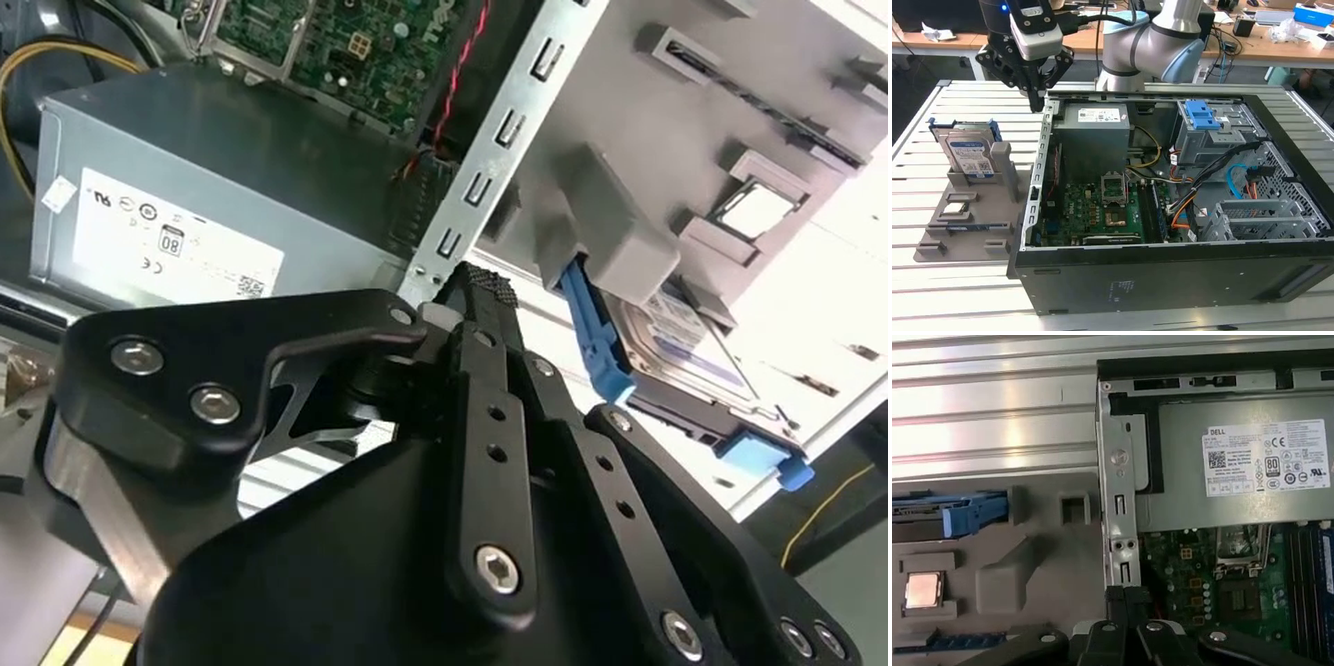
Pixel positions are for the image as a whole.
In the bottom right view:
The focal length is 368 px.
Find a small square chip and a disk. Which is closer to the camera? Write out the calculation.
Small square chip: pixel (923, 589), depth: about 35.3 cm
Disk: pixel (910, 512), depth: about 22.1 cm
Compare the depths: 22.1 < 35.3
Answer: disk
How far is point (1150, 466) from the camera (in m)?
0.209
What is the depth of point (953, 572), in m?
0.363
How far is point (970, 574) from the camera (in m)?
0.363
